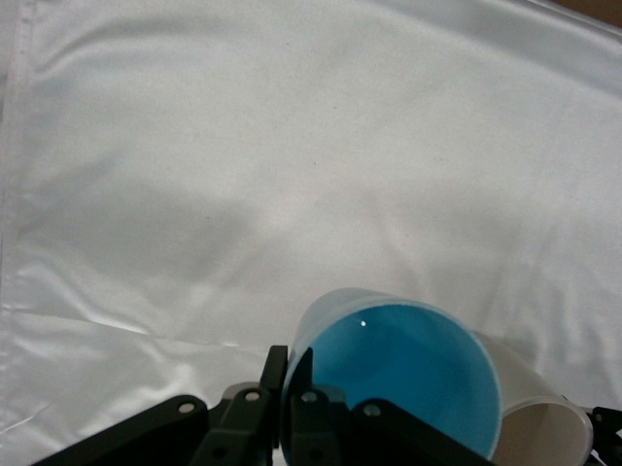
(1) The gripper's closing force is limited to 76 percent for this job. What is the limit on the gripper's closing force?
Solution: The closing force is limited to 76 percent.
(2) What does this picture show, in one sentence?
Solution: A black gripper holds the rim of a white cup with a blue inside, next to another pale cup, over a shiny white cloth.
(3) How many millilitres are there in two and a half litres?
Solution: There are 2,500 millilitres in two and a half litres.
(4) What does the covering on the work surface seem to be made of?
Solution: It seems to be made of a smooth, satin-like fabric.
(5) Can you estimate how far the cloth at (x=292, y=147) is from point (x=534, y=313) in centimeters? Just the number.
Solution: 28.3
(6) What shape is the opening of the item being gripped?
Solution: Round
